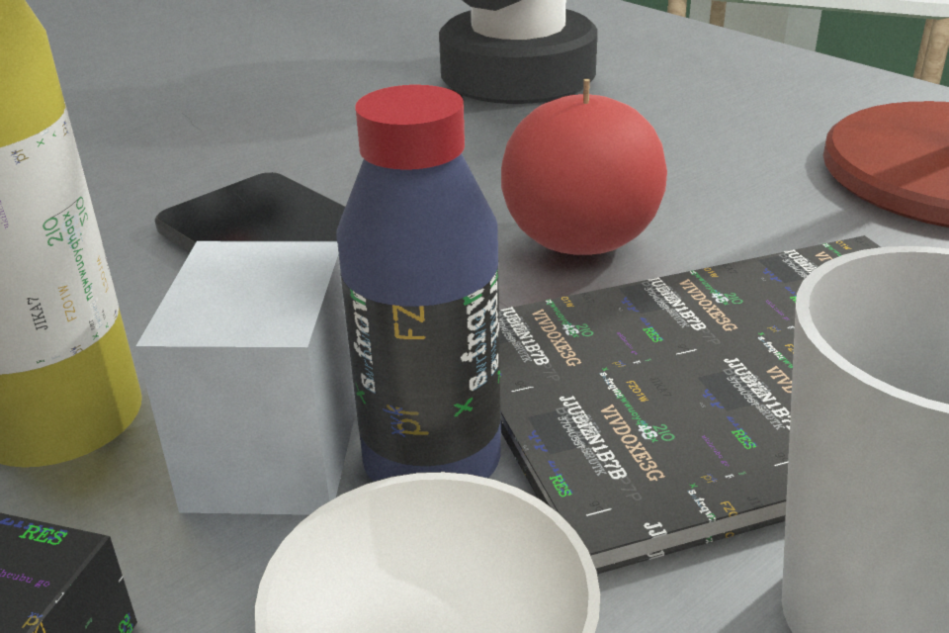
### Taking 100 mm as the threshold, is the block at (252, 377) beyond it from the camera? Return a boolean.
true

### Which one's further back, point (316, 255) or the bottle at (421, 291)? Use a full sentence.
Of the two, point (316, 255) and the bottle at (421, 291), the farther is point (316, 255).

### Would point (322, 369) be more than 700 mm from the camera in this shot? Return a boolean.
false

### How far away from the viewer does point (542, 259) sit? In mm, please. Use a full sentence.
The image puts point (542, 259) at a depth of 454 mm.

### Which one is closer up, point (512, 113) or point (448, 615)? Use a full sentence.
Out of point (512, 113) and point (448, 615), closest to the camera is point (448, 615).

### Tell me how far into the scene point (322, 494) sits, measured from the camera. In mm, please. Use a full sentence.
The range from the camera to point (322, 494) is 314 mm.

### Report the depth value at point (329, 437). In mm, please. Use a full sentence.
In this image, the depth of point (329, 437) is roughly 315 mm.

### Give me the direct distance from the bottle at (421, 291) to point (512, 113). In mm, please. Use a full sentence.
A string stretched from the bottle at (421, 291) to point (512, 113) would measure 347 mm.

